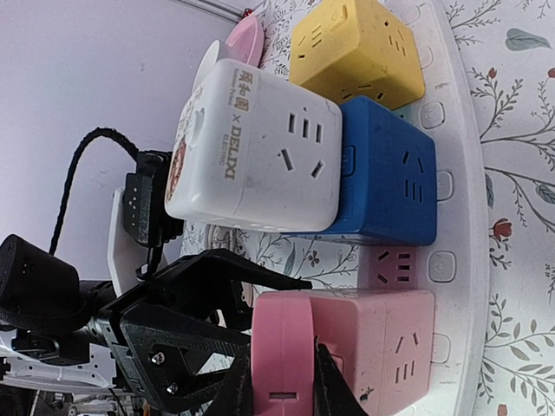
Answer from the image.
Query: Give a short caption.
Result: Gripper among colorful cube-shaped sockets
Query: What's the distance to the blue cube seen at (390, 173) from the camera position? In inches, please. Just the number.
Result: 4.6
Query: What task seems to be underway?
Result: Handling cube-shaped power sockets
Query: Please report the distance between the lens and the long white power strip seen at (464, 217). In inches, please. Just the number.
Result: 5.0
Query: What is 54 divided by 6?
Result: 9
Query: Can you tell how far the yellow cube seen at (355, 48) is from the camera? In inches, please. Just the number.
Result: 4.8
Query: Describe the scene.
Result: A black gripper reaches toward a surface with a leafy, floral pattern. White, yellow, blue and pink cube-shaped power sockets sit in a row along a long white strip. A pale wall is visible on the left.
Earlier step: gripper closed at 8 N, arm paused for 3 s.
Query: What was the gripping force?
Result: 8 N
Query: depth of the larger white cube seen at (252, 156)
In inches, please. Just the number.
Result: 3.7
